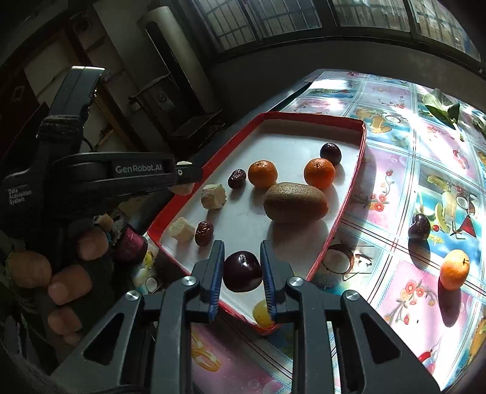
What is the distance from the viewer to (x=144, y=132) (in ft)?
5.109

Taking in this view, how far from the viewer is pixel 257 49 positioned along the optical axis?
1168mm

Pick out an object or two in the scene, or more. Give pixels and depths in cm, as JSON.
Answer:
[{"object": "dark plum", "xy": [242, 271], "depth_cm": 10.0}]

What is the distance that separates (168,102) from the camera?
54.43 inches

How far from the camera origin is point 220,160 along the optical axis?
0.293 metres

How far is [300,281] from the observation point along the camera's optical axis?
0.074 meters

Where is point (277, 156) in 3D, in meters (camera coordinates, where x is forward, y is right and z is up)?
(0.270, 0.055, 0.065)

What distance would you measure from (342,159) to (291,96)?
0.949 ft

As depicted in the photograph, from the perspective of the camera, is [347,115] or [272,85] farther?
[272,85]

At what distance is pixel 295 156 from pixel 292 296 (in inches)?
8.64

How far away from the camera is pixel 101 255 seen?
0.091 m

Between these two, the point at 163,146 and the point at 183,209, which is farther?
the point at 163,146

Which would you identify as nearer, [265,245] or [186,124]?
[265,245]

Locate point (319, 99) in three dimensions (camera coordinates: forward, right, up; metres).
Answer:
(0.362, 0.181, 0.234)

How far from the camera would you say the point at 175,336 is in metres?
0.045

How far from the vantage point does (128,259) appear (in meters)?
0.220

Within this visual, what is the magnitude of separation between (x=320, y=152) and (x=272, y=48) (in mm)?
1427

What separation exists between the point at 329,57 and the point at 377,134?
3.749ft
